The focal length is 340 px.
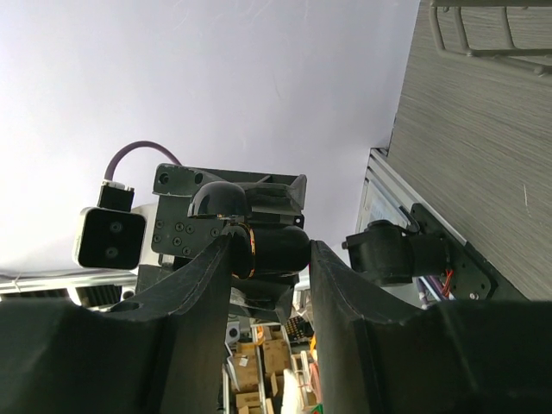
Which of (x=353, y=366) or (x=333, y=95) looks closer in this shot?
(x=353, y=366)

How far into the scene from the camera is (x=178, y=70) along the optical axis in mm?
597

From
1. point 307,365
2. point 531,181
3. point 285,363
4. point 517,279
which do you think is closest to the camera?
point 531,181

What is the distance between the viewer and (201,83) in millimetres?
616

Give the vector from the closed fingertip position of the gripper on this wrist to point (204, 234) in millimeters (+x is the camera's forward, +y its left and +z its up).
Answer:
(74, 45, 0)

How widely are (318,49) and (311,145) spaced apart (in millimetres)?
187

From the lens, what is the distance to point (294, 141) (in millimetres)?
706

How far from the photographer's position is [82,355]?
0.126 ft

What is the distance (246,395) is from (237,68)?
3721 millimetres

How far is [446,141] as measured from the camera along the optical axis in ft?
1.597

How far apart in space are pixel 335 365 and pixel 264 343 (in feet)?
13.638

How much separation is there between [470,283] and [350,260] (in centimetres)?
15.8

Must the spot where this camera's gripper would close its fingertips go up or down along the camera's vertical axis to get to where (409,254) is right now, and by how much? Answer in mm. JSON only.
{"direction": "down", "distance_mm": 48}

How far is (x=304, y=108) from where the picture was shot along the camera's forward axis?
2.199ft

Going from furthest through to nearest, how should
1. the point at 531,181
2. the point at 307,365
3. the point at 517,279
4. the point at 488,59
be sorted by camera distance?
the point at 307,365, the point at 517,279, the point at 531,181, the point at 488,59

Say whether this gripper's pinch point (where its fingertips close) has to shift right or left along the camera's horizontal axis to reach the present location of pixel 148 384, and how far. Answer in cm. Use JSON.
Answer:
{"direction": "left", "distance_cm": 1.9}

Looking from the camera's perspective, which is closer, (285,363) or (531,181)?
(531,181)

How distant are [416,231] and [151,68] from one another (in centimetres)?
52.6

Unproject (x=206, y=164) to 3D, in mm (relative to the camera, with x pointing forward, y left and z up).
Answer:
(703, 147, 88)

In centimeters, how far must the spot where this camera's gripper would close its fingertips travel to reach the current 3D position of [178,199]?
10.5

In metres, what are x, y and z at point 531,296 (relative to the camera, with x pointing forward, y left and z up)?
(0.360, -0.274, -0.097)

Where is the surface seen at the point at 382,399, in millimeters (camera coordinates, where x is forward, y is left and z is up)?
(56, -18, -32)

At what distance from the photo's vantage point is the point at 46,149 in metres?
0.634

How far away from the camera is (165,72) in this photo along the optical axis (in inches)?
23.44

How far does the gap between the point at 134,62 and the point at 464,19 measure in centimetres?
51.3

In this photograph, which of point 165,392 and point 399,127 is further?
point 399,127

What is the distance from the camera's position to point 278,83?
2.089 ft
